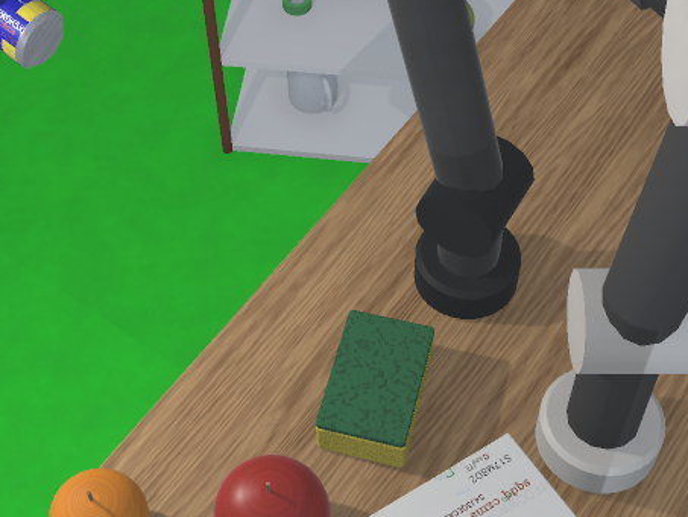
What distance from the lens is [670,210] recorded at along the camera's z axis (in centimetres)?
60.7

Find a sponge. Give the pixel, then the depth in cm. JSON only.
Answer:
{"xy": [375, 388], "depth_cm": 87.6}

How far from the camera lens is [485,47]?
111.0 cm

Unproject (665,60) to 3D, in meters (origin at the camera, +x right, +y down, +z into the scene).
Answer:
(0.134, -0.083, 0.542)

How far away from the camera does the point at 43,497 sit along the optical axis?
183.6 cm

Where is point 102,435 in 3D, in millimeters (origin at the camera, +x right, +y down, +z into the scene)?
(-363, 266, 1894)

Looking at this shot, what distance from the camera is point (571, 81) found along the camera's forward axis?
3.561 ft

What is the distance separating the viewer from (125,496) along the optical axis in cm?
81.0

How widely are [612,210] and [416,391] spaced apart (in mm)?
244

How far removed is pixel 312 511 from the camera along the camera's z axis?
2.623 ft

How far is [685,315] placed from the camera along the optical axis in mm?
717

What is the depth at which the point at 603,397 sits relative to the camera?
80.0cm
